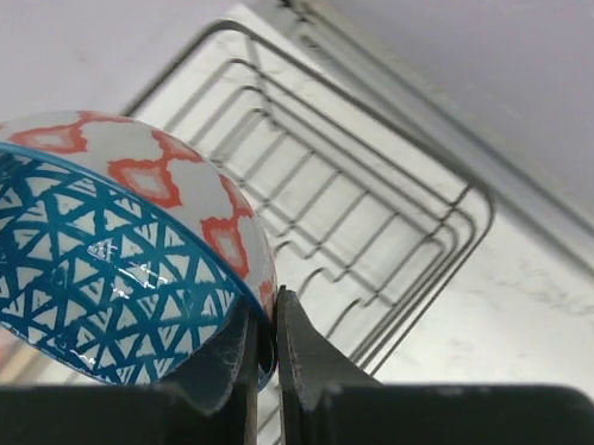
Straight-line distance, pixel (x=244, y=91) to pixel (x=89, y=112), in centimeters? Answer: 35.7 cm
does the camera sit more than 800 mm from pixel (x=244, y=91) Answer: No
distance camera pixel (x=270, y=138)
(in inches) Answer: 17.5 in
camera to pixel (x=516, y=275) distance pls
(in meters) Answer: 0.367 m
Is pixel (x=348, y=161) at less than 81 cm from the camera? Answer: Yes
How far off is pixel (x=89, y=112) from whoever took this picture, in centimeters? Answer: 12.1 cm
